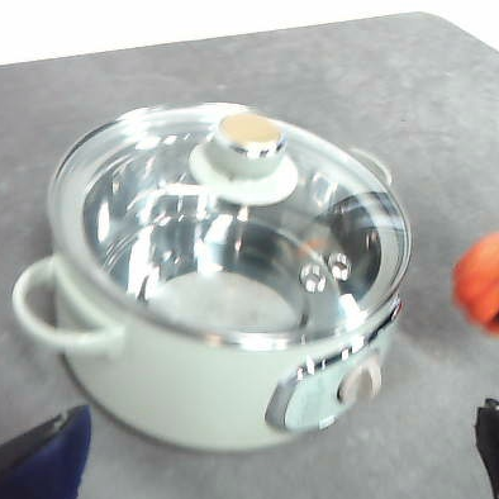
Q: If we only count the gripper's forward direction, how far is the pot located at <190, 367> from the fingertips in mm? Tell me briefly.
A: About 174 millimetres.
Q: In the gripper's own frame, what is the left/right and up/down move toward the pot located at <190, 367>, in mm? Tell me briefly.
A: It's 54 millimetres left and 74 millimetres down.
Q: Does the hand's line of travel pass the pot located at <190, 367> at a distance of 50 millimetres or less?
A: No
